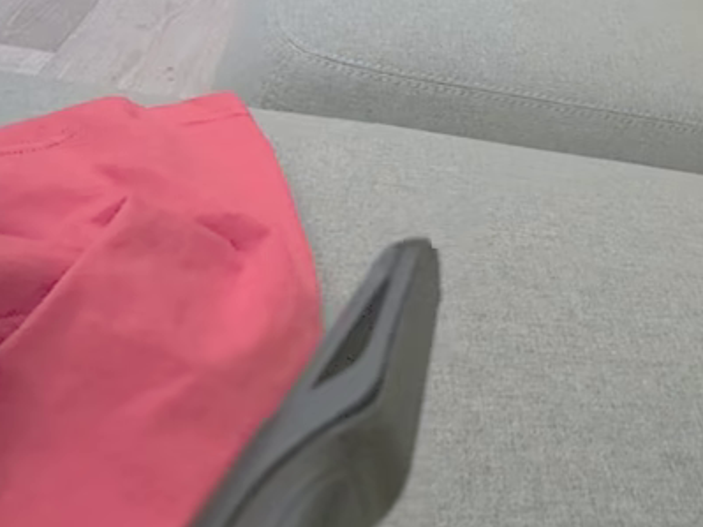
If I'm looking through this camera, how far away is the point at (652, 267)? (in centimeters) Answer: 36.1 centimeters or so.
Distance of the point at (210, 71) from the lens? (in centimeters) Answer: Estimated at 130.7 centimeters.
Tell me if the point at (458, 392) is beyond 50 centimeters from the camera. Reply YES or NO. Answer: NO
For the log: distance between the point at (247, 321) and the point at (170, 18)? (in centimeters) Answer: Looks like 125.5 centimeters.
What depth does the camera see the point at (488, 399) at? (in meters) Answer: Approximately 0.286 meters.
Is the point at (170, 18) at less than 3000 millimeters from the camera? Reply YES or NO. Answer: YES
